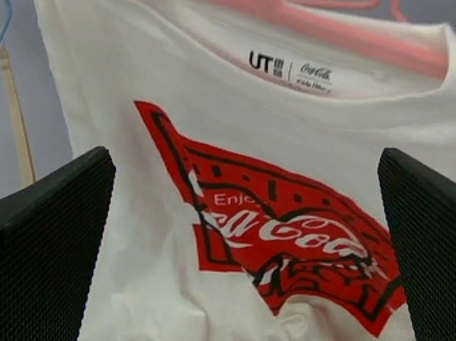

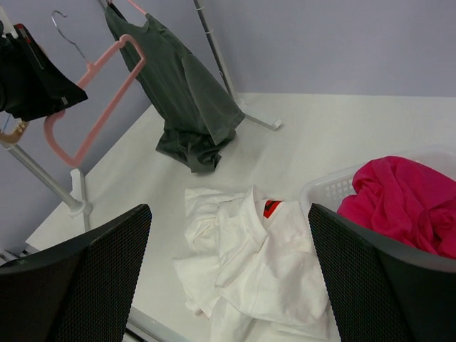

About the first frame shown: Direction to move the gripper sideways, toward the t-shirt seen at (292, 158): right.
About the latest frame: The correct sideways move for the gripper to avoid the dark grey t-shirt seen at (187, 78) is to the right.
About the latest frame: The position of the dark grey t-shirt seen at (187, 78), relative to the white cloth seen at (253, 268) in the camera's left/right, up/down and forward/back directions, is 11.3 centimeters to the left, 31.4 centimeters up and 10.3 centimeters forward.
